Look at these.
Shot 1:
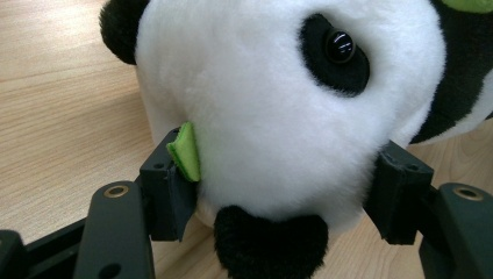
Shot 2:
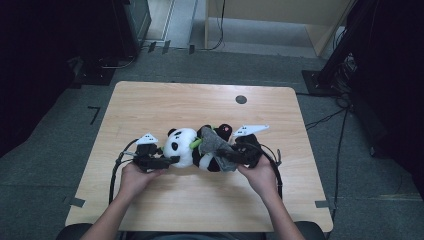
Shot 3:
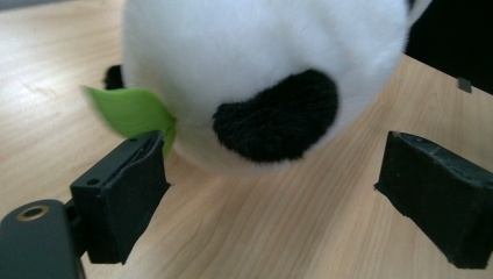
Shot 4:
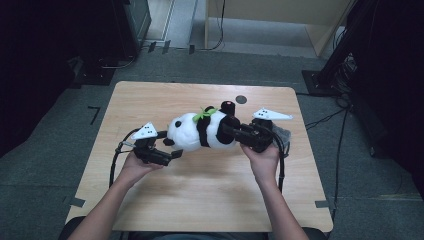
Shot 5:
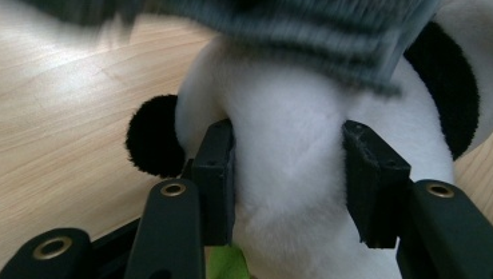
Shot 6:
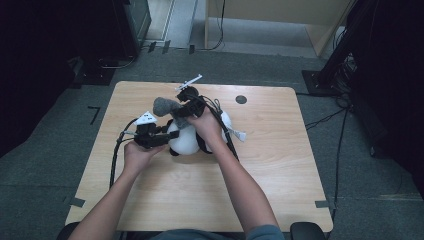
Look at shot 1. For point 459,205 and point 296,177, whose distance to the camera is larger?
Point 296,177 is further.
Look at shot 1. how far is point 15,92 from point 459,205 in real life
The distance is about 18.4 cm.
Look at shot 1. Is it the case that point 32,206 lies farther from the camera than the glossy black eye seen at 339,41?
yes
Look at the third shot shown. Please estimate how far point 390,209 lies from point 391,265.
It comes to 5.0 cm.
